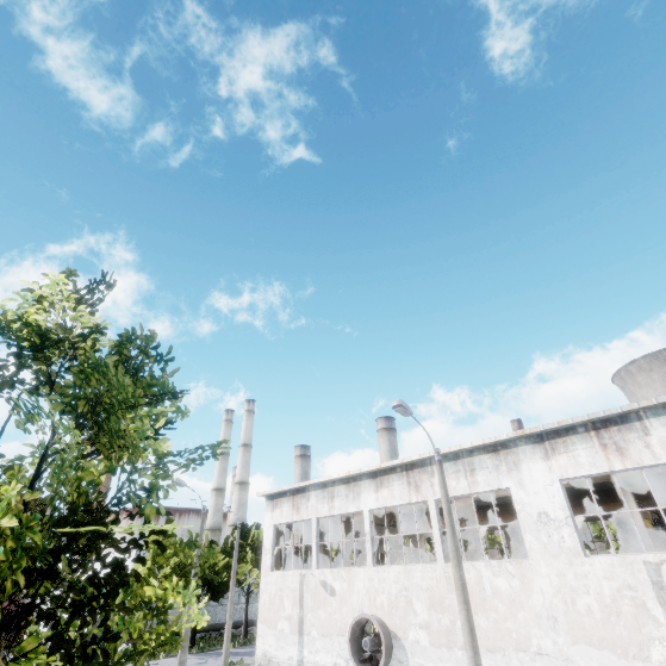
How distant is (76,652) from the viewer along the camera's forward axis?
3.91m

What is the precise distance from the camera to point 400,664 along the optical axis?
17311mm

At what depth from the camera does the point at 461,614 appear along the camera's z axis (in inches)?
480

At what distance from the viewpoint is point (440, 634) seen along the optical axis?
54.6ft

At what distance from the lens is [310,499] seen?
24475mm

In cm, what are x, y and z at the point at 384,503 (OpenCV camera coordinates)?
(270, 906, 2073)

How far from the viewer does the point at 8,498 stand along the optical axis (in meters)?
3.48

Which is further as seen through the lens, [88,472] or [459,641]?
[459,641]

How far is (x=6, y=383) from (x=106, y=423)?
1.28 metres

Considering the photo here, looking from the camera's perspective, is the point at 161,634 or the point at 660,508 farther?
the point at 660,508

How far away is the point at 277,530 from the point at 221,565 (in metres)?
14.5

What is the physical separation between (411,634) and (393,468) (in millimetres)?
6936

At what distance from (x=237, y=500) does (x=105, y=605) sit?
212 ft

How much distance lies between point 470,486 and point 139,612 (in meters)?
16.0

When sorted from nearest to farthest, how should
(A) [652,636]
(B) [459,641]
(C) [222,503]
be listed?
(A) [652,636], (B) [459,641], (C) [222,503]

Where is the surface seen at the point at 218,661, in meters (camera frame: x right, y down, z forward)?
(-8.64, 24.72, 29.79)

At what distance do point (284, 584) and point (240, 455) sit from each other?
45706 mm

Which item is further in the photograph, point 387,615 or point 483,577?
point 387,615

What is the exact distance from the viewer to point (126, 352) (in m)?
5.88

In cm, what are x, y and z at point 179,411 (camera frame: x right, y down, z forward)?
(-257, 131, 641)

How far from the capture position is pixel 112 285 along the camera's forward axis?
668 cm

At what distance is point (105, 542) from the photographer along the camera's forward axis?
12.8 feet

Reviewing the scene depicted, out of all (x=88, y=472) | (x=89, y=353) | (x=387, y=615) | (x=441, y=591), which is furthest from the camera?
(x=387, y=615)
